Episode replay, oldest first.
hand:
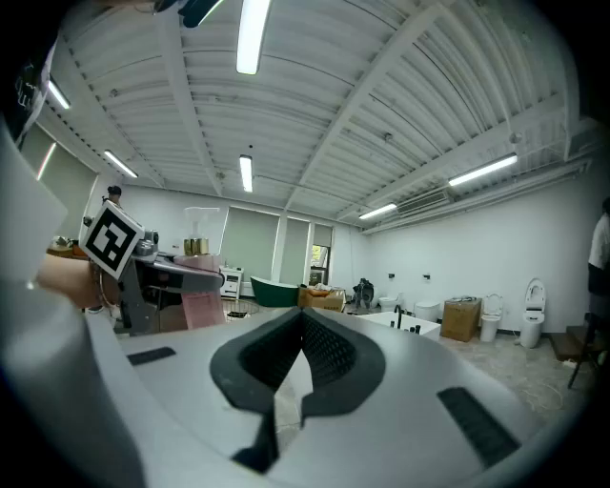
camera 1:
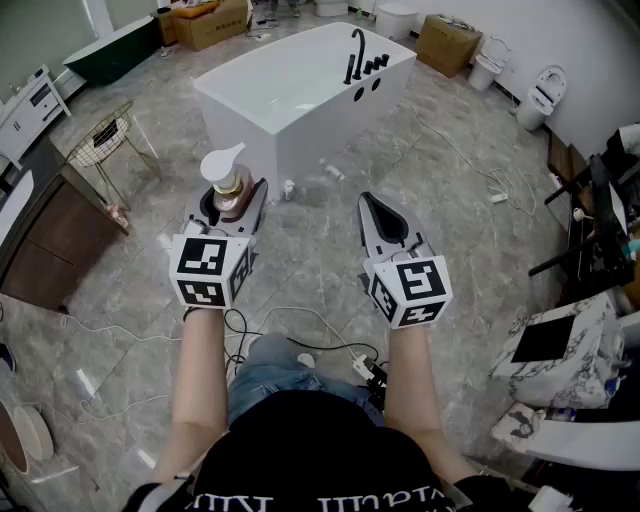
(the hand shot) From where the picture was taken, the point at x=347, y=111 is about 1.18 m away.
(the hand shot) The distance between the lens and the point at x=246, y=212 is 3.99 m.
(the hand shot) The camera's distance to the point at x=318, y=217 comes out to 4.64 m.
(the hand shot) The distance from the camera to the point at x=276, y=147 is 2.03 m.
